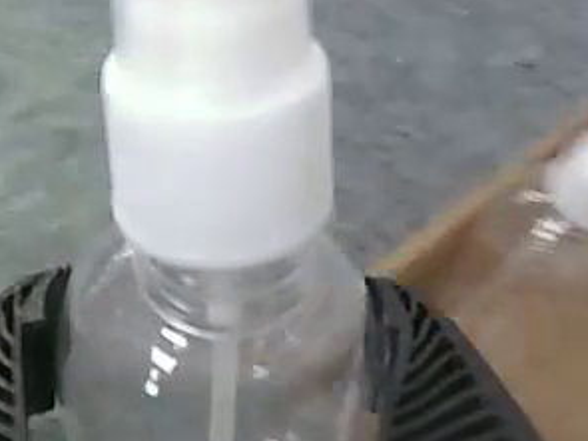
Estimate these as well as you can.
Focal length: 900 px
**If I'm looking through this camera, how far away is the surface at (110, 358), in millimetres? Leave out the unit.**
115

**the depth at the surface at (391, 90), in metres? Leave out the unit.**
0.424

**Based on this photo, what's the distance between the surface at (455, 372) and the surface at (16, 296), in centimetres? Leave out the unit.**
5.7

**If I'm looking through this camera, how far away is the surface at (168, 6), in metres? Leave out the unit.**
0.088

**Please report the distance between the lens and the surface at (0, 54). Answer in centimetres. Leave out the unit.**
37.8

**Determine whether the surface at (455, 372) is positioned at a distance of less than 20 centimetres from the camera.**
yes

